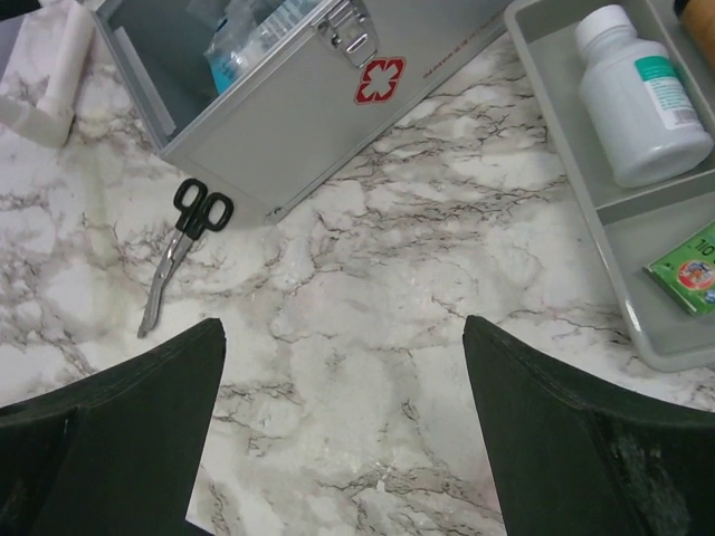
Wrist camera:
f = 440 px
What's the distance to the red cross near (380, 80) from the camera position? Report lengths in inches.

11.2

I'd like the distance from the camera to the spot at (393, 407). Report lengths in inches.

11.2

Tell me how far into the scene the table near (341, 369) sits, measured from the camera. Report lengths in inches.

11.9

Where along the depth axis is the spot at (671, 259), counting from the camera? Report lengths in inches.

8.9

Depth to the spot at (521, 315), please. Report lengths in inches.

10.5

Estimate the depth separation of the spot at (440, 286) relative to the spot at (652, 344). Report lengths in inches.

2.1

Range to the spot at (581, 280)? Report lengths in inches.

10.1

What's the camera depth reading for the spot at (349, 213)? Report lengths in inches.

12.9

